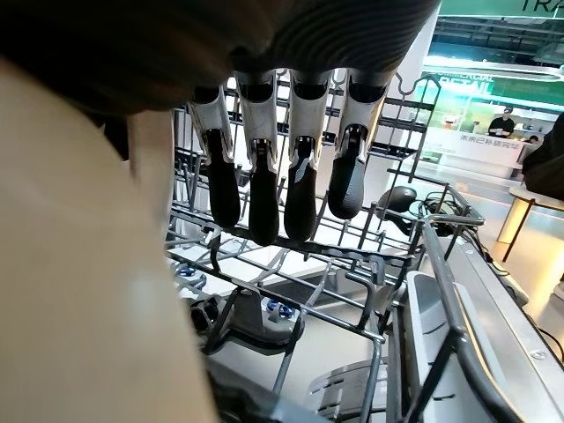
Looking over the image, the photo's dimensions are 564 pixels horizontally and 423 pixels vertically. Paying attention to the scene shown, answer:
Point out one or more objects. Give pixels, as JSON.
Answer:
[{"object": "green sign", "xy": [497, 8]}]

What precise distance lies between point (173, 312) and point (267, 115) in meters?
0.09

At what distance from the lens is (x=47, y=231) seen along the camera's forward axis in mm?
64

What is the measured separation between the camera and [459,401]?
0.13 metres

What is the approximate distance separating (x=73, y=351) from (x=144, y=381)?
0.070 feet

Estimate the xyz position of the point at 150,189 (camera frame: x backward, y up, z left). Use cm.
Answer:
(-9.3, 1.2, 4.0)

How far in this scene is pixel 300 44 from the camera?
74 mm

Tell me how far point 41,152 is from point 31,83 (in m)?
0.02

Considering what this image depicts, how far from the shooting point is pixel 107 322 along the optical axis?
0.07 m

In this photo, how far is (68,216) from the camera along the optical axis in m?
0.07

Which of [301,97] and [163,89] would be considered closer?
[163,89]

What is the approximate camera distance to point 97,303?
0.07 meters

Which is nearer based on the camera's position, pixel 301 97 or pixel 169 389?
pixel 169 389

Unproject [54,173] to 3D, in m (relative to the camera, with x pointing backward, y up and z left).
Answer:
(-0.067, 0.013, 0.052)

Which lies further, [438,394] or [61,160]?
[438,394]

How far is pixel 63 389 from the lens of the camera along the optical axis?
0.205 feet

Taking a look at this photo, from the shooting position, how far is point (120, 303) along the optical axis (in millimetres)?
74
